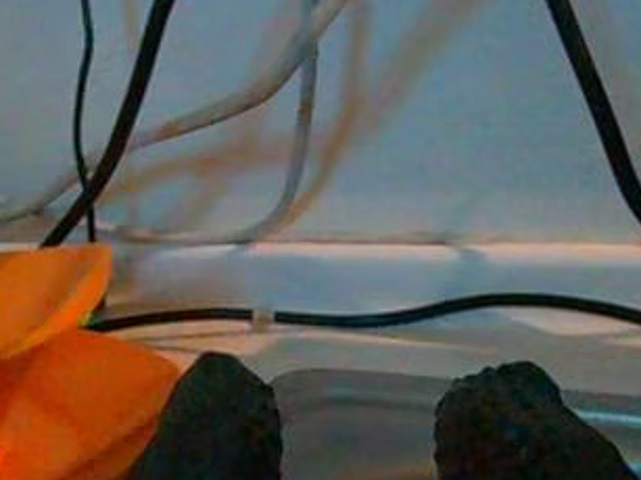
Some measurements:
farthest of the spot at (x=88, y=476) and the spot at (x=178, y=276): The spot at (x=178, y=276)
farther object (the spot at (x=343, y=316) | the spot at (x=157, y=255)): The spot at (x=157, y=255)
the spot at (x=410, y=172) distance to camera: 37.7 centimetres
